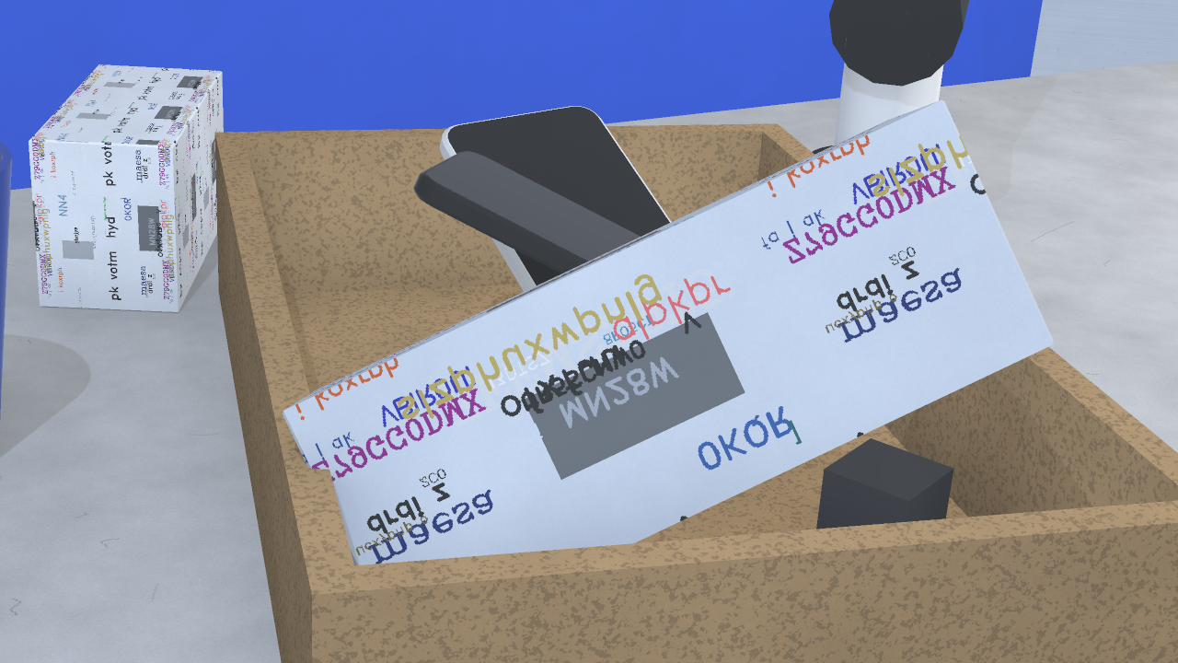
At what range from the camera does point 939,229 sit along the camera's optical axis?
475mm

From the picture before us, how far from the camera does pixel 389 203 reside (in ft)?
2.526

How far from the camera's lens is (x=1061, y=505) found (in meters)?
0.557

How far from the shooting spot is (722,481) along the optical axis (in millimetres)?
476

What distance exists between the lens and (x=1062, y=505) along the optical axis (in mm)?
557

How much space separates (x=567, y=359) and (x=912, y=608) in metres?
0.114

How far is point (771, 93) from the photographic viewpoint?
133.4 cm

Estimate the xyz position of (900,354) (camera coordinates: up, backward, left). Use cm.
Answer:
(-0.6, -47.6, -8.6)

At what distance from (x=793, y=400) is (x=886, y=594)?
0.191 feet

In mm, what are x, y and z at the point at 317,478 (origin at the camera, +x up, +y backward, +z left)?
(-40, -467, 73)

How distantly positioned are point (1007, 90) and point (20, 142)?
25.82 inches

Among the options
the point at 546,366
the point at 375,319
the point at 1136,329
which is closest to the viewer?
the point at 546,366

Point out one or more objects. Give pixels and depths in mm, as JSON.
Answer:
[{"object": "box", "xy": [684, 359], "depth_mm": 474}]

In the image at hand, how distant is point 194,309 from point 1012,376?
1.188 ft

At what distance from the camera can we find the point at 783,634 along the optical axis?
1.490 feet

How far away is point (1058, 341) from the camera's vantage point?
78.6 cm

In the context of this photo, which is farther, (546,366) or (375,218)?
(375,218)
